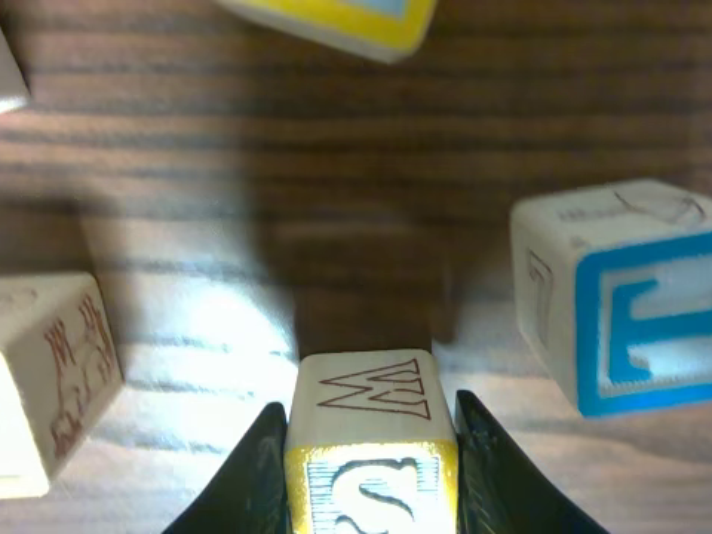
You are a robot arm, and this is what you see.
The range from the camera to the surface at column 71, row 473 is 12.0 centimeters.
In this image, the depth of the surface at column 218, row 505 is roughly 6.1 centimeters.
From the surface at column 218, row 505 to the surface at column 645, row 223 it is 7.4 centimeters.
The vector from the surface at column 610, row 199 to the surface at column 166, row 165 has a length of 8.4 centimeters.
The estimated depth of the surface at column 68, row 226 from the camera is 9.8 centimeters.
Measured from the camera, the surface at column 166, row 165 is 9.4 centimeters away.
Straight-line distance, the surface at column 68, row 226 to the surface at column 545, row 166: 9.7 centimeters.
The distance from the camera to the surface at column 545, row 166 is 9.5 centimeters.
